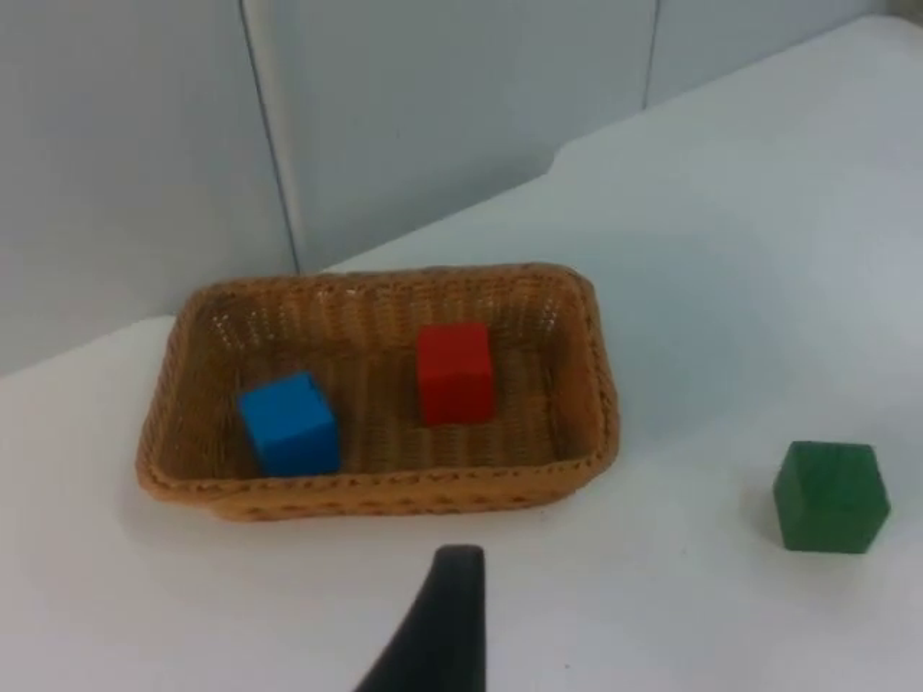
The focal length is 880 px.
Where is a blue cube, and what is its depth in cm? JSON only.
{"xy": [290, 421], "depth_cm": 55.1}
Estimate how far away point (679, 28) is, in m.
0.873
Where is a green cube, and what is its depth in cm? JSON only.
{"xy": [829, 495], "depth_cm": 52.2}
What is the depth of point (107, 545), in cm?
56.6
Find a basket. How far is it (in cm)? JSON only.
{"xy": [377, 495], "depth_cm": 51.5}
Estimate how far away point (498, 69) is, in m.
0.769
